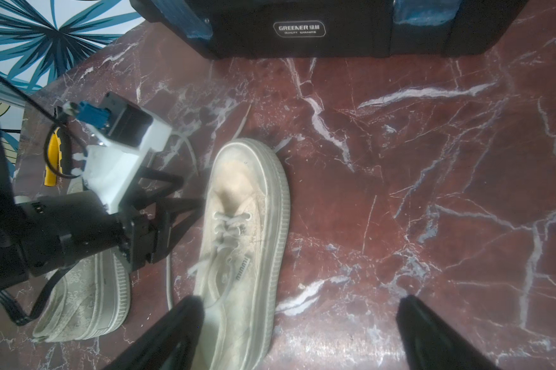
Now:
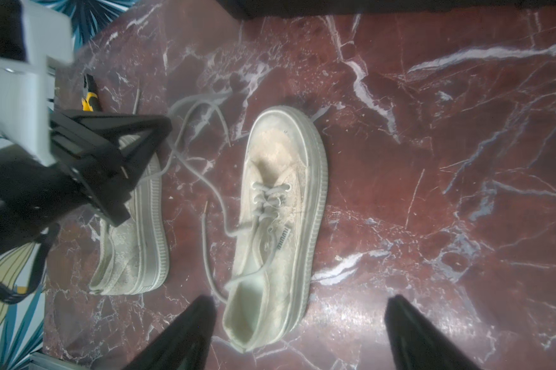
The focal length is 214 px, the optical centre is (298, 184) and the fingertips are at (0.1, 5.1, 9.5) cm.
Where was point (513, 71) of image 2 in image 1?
[443, 108]
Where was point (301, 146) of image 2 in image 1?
[260, 176]
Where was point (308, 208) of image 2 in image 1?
[268, 237]
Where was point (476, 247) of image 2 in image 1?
[426, 269]
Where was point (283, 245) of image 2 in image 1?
[242, 276]
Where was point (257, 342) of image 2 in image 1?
out of view
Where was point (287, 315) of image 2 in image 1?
[247, 351]
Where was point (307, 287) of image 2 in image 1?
[271, 319]
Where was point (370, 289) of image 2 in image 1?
[332, 317]
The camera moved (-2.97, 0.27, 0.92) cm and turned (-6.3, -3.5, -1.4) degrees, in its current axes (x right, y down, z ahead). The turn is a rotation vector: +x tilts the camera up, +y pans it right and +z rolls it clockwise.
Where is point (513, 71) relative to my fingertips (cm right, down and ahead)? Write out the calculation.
Same point in image 1: (443, 108)
Lens distortion: small
Without the rotation = (443, 108) rotated by (6.3, 3.5, 1.4) degrees = (473, 80)
Parallax in x = 473 − 513 = -40 px
Pixels from centre = 473 − 298 = 175 px
Depth = (focal length × move right − pixels from centre × move ahead) / parallax = (214 × (-2.97) − 175 × 0.92) / (-40) = (-635.58 − 161) / (-40) = -796.58 / (-40) = 19.9 cm
Right of the camera ≈ 20.1 cm
Down from the camera ≈ -9.8 cm
Offset = (right, down, depth) − fingertips = (20.1, -9.8, 19.9) − (0.1, 5.1, 9.5) = (20.0, -14.9, 10.4) cm
Between the fingers? no
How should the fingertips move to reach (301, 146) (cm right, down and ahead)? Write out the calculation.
Same point in image 1: (260, 176)
Lens distortion: small
Without the rotation = (260, 176) rotated by (6.3, 3.5, 1.4) degrees = (274, 152)
Parallax in x = 274 − 301 = -27 px
Pixels from centre = 274 − 298 = -24 px
Depth = (focal length × move right − pixels from centre × move ahead) / parallax = (214 × (-2.97) − (-24) × 0.92) / (-27) = (-635.58 − (-22.08)) / (-27) = -613.5 / (-27) = 22.7 cm
Right of the camera ≈ 0.3 cm
Down from the camera ≈ -3.7 cm
Offset = (right, down, depth) − fingertips = (0.3, -3.7, 22.7) − (0.1, 5.1, 9.5) = (0.2, -8.8, 13.2) cm
Between the fingers? no
